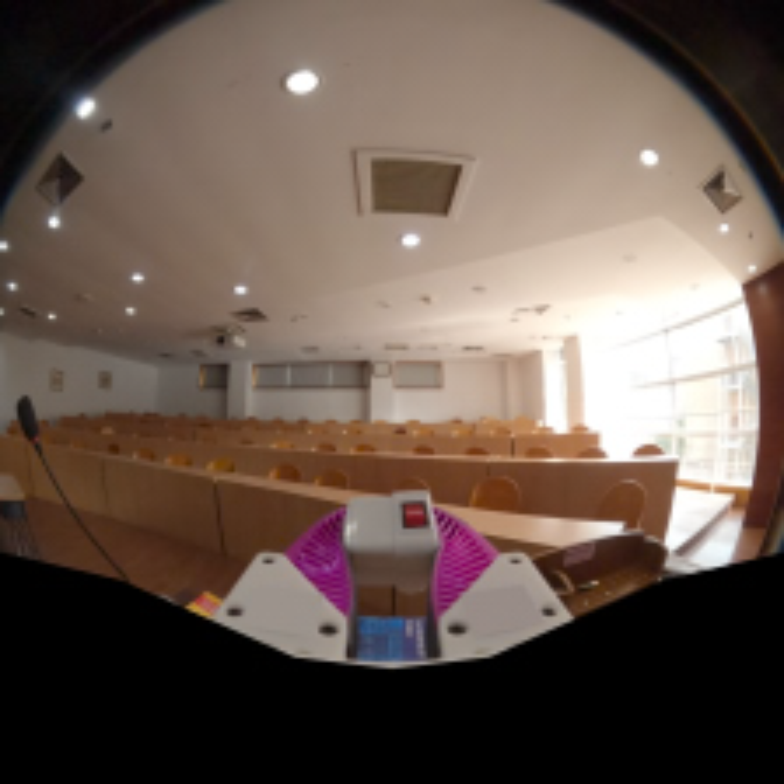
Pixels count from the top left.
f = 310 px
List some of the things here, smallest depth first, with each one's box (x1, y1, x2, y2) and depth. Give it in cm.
1. square ceiling vent: [357, 150, 476, 217], 122.4 cm
2. wooden chair: [595, 480, 648, 532], 149.1 cm
3. wooden chair: [469, 476, 522, 511], 231.5 cm
4. wooden chair: [315, 469, 350, 490], 286.6 cm
5. wooden chair: [270, 462, 301, 483], 305.9 cm

